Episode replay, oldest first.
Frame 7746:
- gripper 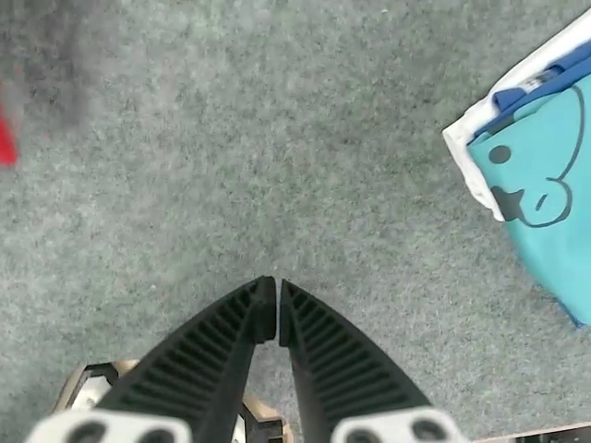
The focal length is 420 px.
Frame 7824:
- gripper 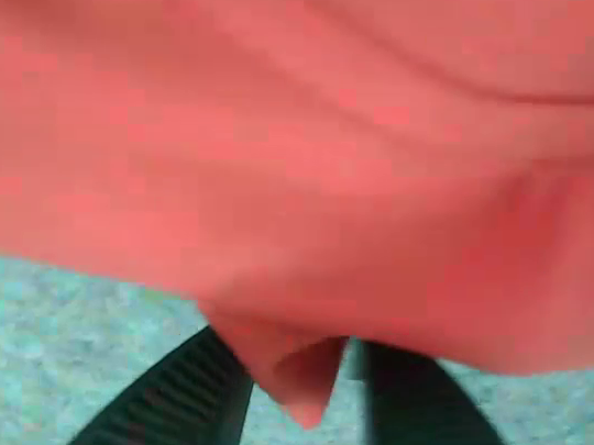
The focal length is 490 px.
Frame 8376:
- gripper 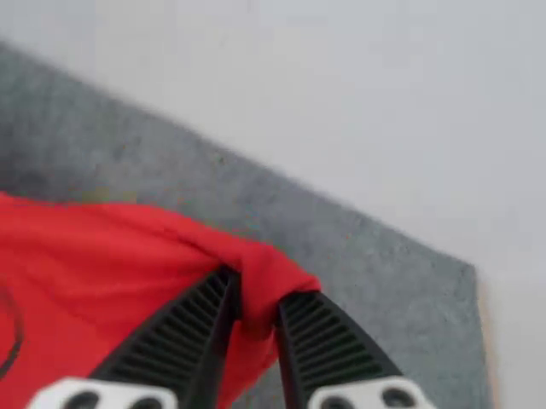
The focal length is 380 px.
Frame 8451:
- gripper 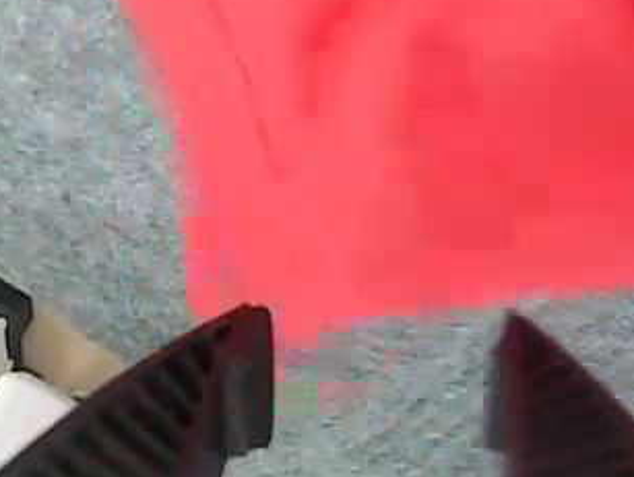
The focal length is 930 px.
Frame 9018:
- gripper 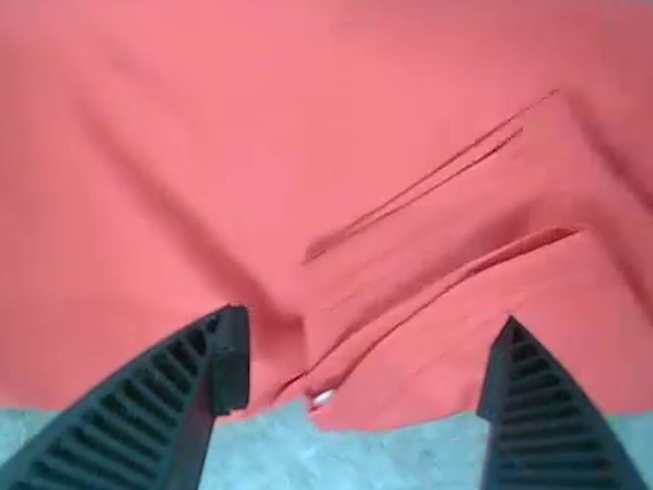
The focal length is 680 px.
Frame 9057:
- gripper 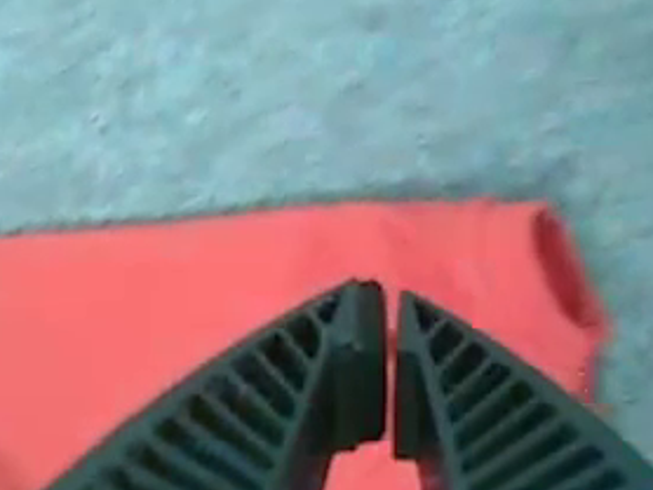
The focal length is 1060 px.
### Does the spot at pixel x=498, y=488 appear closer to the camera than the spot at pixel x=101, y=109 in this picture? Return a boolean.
True

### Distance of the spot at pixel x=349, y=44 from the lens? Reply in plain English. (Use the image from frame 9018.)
8.5 in.

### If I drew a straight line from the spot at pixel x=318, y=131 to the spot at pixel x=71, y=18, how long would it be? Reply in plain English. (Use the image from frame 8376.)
Roughly 8.2 in in a straight line.

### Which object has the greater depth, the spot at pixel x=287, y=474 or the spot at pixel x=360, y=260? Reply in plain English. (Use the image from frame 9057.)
Farther: the spot at pixel x=360, y=260

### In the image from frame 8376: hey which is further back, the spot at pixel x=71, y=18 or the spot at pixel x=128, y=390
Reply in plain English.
It would be the spot at pixel x=71, y=18.

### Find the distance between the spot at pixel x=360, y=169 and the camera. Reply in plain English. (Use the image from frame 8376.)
About 14.9 in from the camera.

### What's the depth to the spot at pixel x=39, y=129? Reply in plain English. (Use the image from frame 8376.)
Approximately 10.6 in.

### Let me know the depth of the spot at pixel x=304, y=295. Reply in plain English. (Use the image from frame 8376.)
Looks like 4.6 in.

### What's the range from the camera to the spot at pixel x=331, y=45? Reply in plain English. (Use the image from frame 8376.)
The depth is 11.2 in.

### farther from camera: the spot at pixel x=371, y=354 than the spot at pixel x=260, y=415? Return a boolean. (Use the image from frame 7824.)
False

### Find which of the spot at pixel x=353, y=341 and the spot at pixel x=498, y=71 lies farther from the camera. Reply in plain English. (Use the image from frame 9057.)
The spot at pixel x=498, y=71 is the more distant one.

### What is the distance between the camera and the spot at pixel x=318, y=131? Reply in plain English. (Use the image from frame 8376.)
That's 13.7 in.

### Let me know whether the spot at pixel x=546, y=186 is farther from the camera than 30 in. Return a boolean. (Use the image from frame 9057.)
False

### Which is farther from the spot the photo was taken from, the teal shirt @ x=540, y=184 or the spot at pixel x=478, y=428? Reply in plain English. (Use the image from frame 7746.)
The spot at pixel x=478, y=428, it's more distant.

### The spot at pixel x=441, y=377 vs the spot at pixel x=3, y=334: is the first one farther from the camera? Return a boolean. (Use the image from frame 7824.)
False

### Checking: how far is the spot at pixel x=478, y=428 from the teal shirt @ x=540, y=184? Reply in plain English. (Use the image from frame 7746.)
They're about 7.2 in apart.

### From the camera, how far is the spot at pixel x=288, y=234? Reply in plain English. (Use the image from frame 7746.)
It's roughly 9.9 in from the lens.

